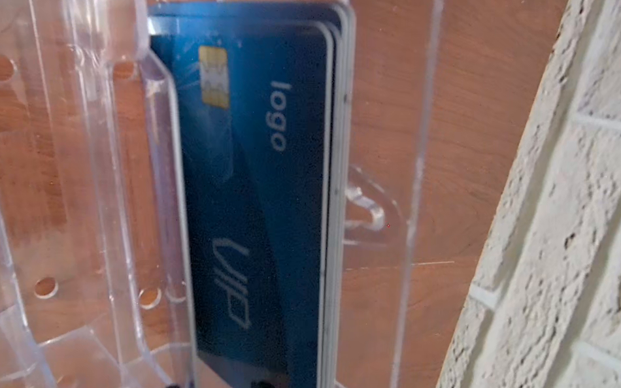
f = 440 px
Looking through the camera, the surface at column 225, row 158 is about 0.087 metres away.
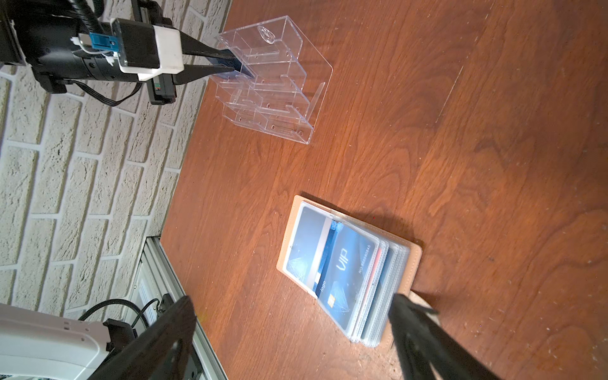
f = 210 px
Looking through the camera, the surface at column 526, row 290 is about 0.157 metres away.
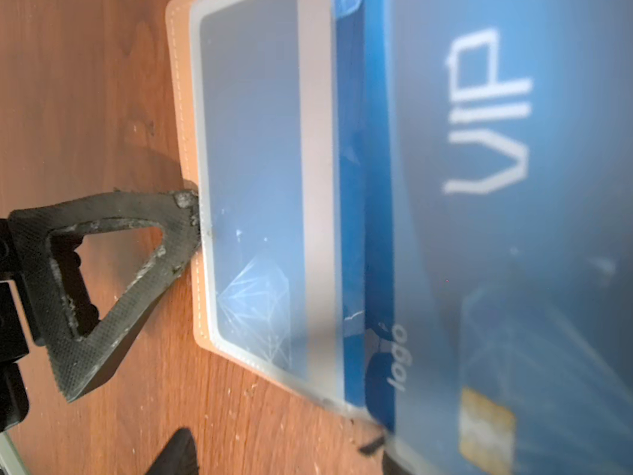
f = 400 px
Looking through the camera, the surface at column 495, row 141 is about 0.066 metres away.
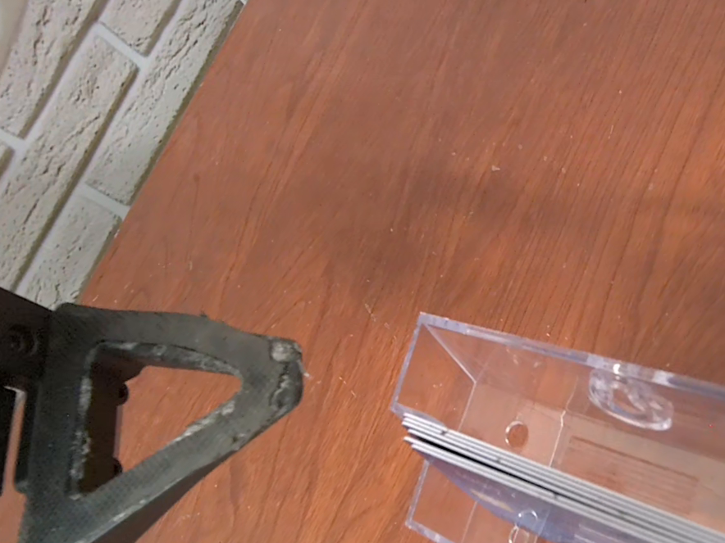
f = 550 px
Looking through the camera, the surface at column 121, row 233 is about 0.528 metres away.
